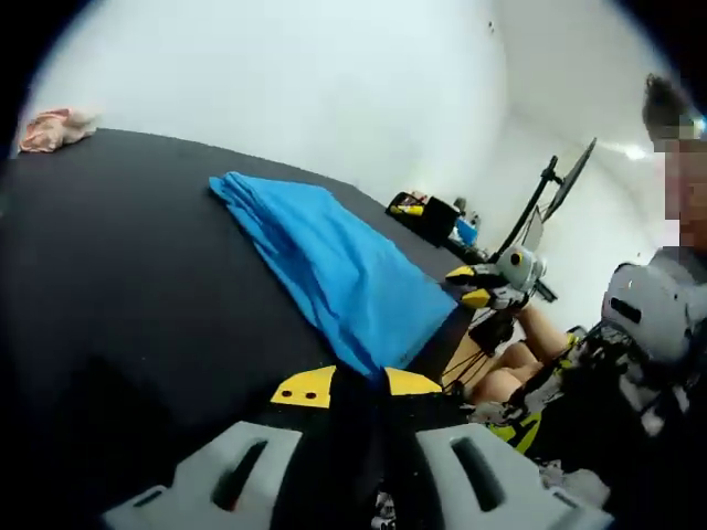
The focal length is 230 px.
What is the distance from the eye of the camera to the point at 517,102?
4.546 feet

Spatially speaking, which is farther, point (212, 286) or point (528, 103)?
point (528, 103)

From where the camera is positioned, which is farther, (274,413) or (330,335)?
(330,335)

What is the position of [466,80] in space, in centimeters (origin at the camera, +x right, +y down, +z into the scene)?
(58.5, -101.4, 86.5)

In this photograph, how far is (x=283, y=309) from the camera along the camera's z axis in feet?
0.518

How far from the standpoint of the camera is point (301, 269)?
188mm

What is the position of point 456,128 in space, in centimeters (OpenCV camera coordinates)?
(57.1, -80.7, 111.0)

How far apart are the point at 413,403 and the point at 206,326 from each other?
4.34 inches

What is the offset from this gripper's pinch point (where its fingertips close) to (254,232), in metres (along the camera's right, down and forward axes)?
(-0.094, -0.082, 0.076)

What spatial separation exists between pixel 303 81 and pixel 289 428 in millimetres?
739

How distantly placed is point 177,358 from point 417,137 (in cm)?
115.3

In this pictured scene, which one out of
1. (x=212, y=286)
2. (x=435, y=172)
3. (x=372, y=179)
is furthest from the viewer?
(x=435, y=172)

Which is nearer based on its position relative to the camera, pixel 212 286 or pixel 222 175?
pixel 212 286

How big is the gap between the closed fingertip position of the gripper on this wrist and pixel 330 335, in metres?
0.035

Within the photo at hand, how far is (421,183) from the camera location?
4.078 ft

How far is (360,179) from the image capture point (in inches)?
36.40

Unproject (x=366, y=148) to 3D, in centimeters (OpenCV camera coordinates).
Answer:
(2.8, -45.8, 82.7)

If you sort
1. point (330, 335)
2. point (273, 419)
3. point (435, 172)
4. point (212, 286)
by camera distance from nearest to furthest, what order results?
point (273, 419), point (212, 286), point (330, 335), point (435, 172)

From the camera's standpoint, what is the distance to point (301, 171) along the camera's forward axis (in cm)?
58.5

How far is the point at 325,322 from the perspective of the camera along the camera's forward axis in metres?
0.161

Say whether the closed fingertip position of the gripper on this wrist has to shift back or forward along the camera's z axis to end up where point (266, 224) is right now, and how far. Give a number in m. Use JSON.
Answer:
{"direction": "forward", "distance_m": 0.086}

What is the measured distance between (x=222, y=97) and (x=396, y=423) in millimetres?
677

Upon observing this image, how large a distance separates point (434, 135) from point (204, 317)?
1.258 meters

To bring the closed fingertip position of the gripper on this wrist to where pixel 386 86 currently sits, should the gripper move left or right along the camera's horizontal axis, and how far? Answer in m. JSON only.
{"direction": "right", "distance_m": 0.102}

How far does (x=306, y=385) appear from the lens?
9.1 centimetres

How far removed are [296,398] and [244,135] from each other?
26.05 inches

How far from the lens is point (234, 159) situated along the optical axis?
1.341 ft
